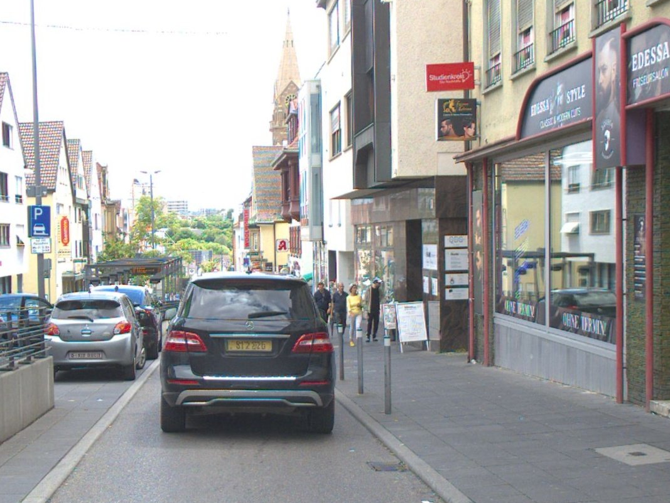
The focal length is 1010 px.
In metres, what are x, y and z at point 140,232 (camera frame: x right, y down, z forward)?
(-11.14, -1.01, 57.49)

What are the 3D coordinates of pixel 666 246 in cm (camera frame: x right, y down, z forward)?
(356, -4, 1132)

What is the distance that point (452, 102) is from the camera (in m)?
18.3

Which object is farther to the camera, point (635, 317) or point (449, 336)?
point (449, 336)

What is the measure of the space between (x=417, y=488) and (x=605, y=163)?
530cm

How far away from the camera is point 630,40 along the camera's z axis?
37.0 ft

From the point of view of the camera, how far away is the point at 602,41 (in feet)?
39.5

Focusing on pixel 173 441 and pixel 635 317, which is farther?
pixel 635 317

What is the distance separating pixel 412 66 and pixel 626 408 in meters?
12.0

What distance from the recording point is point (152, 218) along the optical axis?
5876 centimetres

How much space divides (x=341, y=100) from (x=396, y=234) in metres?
5.74

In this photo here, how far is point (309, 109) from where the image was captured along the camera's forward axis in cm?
4541

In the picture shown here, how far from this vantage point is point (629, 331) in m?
12.2

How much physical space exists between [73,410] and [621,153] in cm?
722

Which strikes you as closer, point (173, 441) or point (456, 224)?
point (173, 441)

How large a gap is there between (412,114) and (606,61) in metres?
10.5

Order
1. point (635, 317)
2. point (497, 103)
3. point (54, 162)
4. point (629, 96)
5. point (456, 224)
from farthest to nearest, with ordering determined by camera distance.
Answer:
point (54, 162), point (456, 224), point (497, 103), point (635, 317), point (629, 96)

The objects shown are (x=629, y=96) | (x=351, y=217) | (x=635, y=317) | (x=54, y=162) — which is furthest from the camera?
(x=54, y=162)

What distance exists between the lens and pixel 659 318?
1140cm

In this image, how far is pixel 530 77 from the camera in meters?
15.8

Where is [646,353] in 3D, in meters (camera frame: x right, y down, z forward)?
(3.52, 1.11, 11.88)

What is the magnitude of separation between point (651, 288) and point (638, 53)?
2397mm

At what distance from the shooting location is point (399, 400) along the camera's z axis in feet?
45.2
